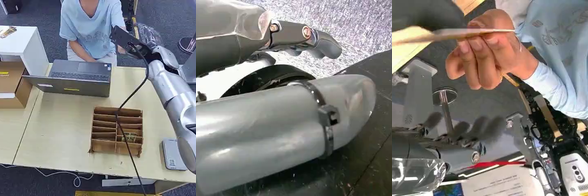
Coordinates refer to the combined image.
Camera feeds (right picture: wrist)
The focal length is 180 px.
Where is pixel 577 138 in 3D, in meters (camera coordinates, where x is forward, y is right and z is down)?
(1.730, 0.786, 0.371)

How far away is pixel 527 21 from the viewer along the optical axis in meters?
0.724

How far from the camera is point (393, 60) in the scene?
0.499m

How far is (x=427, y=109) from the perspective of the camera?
139.0 centimetres

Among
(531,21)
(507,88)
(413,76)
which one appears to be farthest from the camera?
(507,88)

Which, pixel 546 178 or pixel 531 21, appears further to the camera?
pixel 546 178

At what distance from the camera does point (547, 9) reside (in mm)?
695

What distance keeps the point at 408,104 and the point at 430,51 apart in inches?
20.46

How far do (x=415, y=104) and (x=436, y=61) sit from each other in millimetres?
525

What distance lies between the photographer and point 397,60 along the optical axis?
50.4cm

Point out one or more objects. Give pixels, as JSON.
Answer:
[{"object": "card", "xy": [454, 35]}]

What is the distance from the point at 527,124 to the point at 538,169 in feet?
1.533

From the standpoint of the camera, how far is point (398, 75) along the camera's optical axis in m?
1.510

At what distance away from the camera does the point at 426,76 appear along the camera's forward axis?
5.267ft

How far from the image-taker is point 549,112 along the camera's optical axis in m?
1.907

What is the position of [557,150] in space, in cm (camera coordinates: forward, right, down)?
(173.6, 61.6, 49.2)

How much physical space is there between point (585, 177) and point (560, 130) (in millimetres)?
429

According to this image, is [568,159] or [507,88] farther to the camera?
[507,88]
